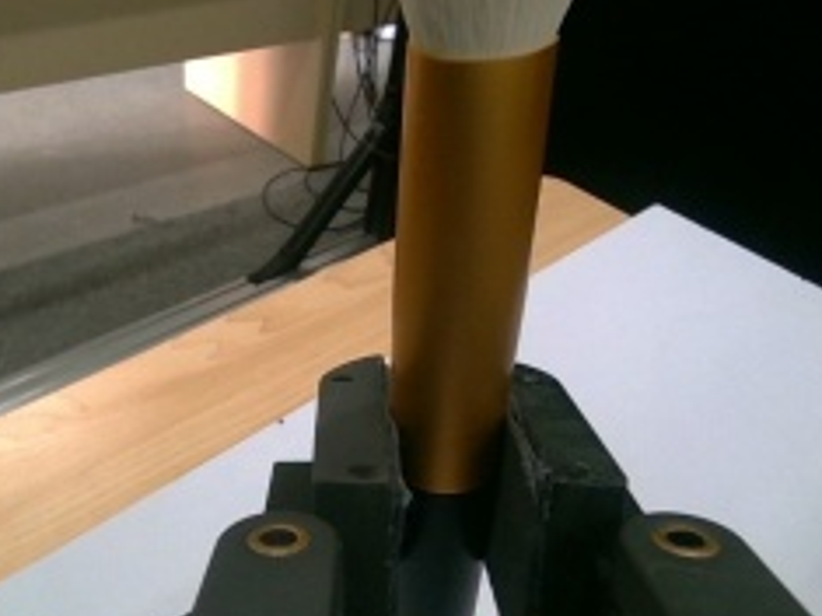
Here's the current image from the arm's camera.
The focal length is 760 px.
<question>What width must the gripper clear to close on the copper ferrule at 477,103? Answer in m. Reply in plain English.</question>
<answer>Width-wise, the copper ferrule at 477,103 comes in at 0.014 meters.</answer>
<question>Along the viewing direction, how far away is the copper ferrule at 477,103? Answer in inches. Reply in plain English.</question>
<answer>The estimated depth of the copper ferrule at 477,103 from the camera is 2.9 inches.</answer>
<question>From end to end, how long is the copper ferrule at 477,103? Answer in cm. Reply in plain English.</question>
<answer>Measured along its longest side, the copper ferrule at 477,103 is about 4.8 centimeters.</answer>
